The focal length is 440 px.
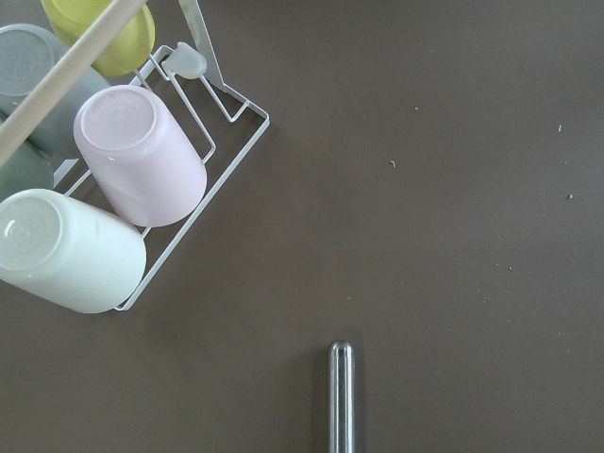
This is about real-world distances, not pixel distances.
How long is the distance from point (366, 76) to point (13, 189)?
33.1 centimetres

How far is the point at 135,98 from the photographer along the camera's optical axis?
0.886 feet

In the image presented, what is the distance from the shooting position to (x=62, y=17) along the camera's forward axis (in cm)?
28.3

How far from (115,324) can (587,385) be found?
436 millimetres

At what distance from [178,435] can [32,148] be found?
265mm

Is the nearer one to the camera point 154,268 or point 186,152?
point 186,152

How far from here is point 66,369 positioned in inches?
15.52

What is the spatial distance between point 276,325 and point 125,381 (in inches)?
5.65

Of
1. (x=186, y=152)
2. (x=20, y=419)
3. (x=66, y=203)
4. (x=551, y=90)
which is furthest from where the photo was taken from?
(x=551, y=90)

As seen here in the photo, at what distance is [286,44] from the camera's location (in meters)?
0.457

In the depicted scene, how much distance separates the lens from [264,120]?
1.440 ft

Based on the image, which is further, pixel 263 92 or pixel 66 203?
pixel 263 92

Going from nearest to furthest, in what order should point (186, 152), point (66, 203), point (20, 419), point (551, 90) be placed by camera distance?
point (66, 203)
point (186, 152)
point (20, 419)
point (551, 90)

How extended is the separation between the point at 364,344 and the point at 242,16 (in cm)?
35.7

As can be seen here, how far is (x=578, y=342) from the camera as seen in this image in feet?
1.337

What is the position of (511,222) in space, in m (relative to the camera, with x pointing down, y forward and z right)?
(-0.007, 0.427, 0.203)

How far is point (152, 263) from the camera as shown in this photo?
16.24 inches

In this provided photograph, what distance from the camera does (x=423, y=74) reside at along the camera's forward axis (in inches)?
17.86

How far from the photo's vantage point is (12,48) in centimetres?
27.1

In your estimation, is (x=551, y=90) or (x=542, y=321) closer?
(x=542, y=321)

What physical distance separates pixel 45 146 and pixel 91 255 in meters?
0.111

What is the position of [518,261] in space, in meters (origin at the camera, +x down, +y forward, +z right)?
(0.031, 0.420, 0.207)

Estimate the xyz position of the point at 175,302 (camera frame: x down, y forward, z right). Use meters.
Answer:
(0.068, 0.407, -0.118)
